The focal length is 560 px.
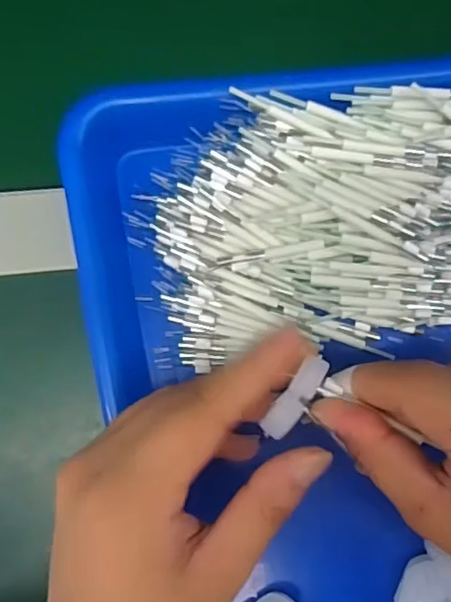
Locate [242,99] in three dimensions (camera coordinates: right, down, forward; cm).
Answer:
(1.0, -9.0, 28.1)

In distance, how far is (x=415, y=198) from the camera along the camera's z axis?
272 mm

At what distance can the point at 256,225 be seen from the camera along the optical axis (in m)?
0.280

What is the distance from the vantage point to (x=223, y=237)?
0.284 m

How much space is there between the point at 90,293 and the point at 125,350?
0.102ft

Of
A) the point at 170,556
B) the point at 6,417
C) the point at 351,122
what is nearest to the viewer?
the point at 170,556

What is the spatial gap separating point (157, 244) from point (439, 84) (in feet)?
0.526

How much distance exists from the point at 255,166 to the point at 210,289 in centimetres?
6.1

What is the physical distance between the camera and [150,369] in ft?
0.972

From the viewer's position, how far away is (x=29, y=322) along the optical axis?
0.338 m

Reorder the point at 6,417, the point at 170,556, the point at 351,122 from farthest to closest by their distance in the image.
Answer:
the point at 6,417
the point at 351,122
the point at 170,556

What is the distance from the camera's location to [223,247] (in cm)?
28.5

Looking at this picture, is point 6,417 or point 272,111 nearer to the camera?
point 272,111

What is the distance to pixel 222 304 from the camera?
11.35 inches

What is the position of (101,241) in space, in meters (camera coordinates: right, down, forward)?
(-0.056, -0.026, 0.287)

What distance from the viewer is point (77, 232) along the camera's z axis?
281 millimetres

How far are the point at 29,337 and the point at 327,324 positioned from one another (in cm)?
16.7

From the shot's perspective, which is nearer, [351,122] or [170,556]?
[170,556]

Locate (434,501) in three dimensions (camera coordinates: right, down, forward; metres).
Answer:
(0.079, 0.075, 0.194)

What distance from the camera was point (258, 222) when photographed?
0.917ft

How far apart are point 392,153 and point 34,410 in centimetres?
23.5

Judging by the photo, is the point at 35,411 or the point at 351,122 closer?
the point at 351,122
